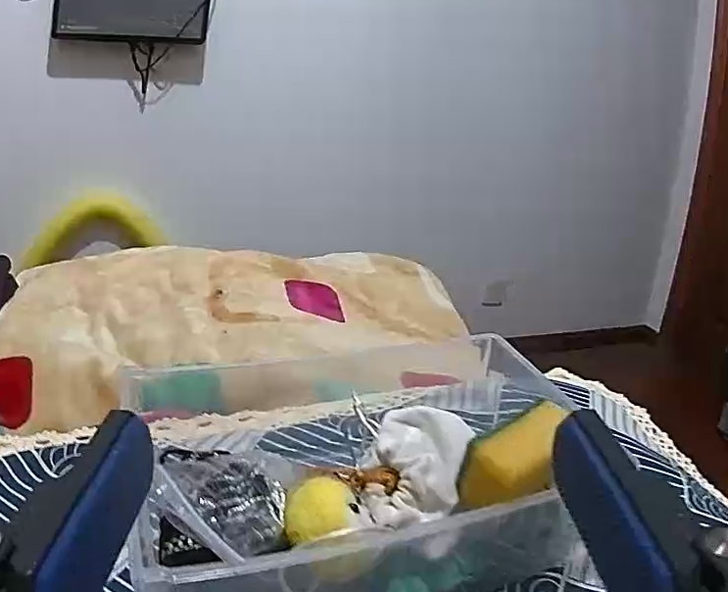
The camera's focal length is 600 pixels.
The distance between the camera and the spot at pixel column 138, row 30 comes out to 4.2 ft.
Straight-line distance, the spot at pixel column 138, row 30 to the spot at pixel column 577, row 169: 4.9 ft.
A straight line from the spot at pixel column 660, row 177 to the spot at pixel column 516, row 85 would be 2.7 ft long.
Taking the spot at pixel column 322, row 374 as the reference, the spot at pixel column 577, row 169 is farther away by 5.3 ft.
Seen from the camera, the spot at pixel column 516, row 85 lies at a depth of 5.8 ft.
